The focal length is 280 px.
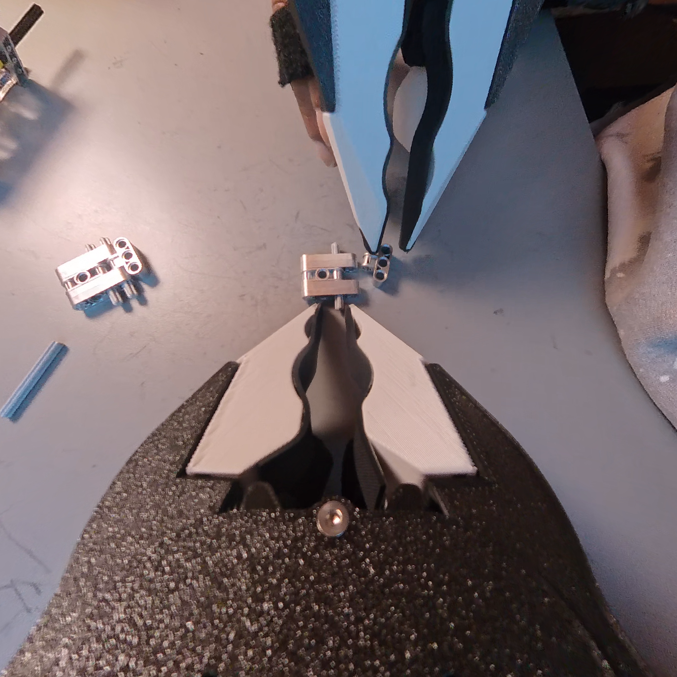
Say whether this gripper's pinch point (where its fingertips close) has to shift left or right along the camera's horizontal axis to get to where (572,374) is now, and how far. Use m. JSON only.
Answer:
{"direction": "right", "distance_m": 0.125}

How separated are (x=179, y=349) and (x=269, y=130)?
0.150 meters

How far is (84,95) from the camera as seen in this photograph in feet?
0.601

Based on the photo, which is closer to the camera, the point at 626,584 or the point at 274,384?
the point at 274,384

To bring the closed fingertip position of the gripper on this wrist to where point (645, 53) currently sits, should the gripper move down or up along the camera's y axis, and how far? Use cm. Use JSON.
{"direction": "up", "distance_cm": 24.8}

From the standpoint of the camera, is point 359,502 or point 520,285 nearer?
point 359,502

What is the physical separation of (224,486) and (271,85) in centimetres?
24.1

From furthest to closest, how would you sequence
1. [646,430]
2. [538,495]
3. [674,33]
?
[674,33]
[646,430]
[538,495]

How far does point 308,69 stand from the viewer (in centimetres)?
11.8

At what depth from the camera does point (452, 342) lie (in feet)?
0.505

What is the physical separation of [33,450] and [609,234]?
0.326 metres

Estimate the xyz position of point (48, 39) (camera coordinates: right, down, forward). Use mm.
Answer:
(-197, -203, 193)

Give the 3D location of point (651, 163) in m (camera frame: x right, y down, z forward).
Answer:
(0.187, -0.104, 0.169)

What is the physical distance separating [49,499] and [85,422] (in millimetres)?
34

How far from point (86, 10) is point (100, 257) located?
0.203 metres

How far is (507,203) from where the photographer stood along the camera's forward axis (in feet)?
0.579

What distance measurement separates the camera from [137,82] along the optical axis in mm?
187

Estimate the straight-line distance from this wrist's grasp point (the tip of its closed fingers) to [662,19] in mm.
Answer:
432

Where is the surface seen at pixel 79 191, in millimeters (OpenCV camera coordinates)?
(-152, -86, 167)

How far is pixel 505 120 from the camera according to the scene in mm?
192

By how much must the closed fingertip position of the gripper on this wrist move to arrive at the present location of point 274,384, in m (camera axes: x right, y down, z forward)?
(-0.020, 0.029, -0.065)

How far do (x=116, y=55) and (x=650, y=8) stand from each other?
0.461 metres

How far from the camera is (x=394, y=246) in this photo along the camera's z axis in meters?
0.167

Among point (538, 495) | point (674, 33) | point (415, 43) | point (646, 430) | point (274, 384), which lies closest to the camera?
point (538, 495)

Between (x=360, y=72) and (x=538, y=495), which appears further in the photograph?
(x=360, y=72)

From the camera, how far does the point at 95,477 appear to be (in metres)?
0.131

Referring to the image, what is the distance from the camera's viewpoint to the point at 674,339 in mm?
132
